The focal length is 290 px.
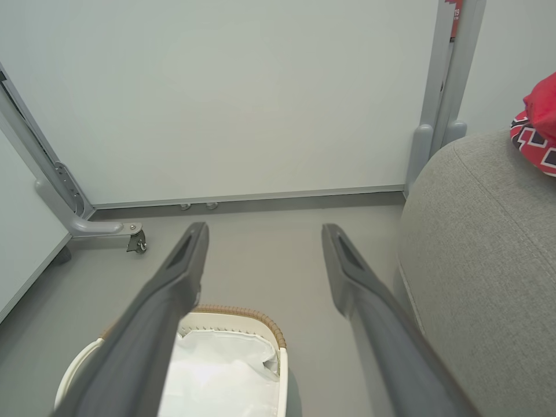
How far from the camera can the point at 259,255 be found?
737 mm

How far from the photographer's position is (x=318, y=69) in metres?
0.62

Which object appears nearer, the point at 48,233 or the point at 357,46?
the point at 357,46

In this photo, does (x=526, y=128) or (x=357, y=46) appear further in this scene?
(x=357, y=46)

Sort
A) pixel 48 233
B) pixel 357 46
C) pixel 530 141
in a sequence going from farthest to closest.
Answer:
pixel 48 233 → pixel 357 46 → pixel 530 141

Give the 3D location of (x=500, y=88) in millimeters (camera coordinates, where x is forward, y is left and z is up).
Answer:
(623, -467, 251)

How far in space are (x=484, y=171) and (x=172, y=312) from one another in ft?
1.27

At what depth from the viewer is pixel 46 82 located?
25.87 inches

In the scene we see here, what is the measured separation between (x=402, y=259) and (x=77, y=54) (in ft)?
2.67

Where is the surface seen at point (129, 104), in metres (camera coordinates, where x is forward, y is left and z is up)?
(0.682, 0.368, 0.259)

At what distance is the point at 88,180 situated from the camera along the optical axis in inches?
32.43

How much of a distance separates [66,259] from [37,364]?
34.3 centimetres

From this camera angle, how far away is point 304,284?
648 mm

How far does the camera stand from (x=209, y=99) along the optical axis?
0.67m

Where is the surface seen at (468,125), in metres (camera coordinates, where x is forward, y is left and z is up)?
(0.674, -0.431, 0.187)

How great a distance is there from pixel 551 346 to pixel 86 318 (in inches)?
31.85

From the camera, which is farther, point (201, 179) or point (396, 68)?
point (201, 179)

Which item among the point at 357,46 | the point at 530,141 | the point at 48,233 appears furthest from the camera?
the point at 48,233

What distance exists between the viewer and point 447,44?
0.58 meters

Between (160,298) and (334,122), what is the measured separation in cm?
67.3

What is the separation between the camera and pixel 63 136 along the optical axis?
0.74 m

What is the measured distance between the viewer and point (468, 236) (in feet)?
1.03

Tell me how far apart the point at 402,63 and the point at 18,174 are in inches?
35.88
